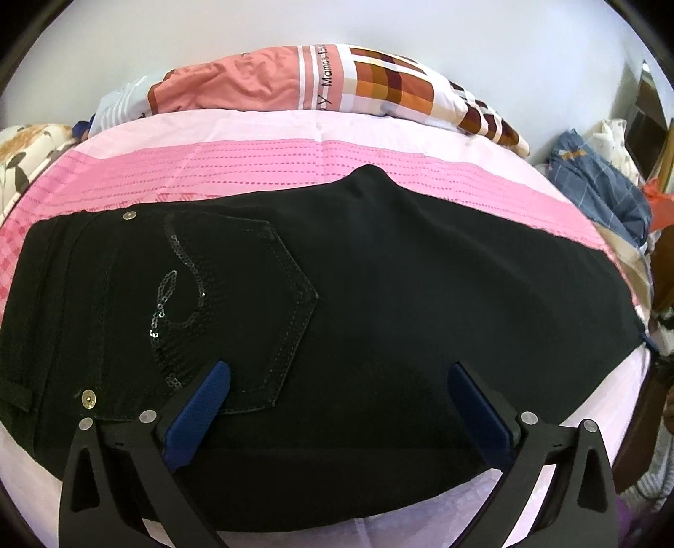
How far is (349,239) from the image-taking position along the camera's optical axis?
0.162 metres

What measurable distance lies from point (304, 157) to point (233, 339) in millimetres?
223

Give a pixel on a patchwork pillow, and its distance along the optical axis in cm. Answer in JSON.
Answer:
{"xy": [337, 80], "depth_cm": 33.9}

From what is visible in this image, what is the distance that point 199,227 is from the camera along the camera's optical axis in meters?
0.134

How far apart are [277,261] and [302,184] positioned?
11.5cm

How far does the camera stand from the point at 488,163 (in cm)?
37.6

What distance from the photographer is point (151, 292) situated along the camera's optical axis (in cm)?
10.6

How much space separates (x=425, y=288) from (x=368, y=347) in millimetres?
56

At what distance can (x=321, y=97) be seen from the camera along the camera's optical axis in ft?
1.182

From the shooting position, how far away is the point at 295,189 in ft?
0.638

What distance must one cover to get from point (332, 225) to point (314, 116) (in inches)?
11.89

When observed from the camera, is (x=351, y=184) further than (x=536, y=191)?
No

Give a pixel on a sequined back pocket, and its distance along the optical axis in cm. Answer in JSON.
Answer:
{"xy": [236, 304], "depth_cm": 12.0}

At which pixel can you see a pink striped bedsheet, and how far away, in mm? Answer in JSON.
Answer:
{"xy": [253, 177], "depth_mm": 221}

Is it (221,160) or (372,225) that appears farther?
(221,160)

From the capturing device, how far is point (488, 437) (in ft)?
0.210

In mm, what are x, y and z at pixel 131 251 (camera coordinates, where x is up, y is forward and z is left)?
(19, 109, 115)

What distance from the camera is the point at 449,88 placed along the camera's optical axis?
1.388ft

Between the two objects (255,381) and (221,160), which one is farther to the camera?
(221,160)

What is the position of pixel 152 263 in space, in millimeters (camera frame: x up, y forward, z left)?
(12, 112, 99)
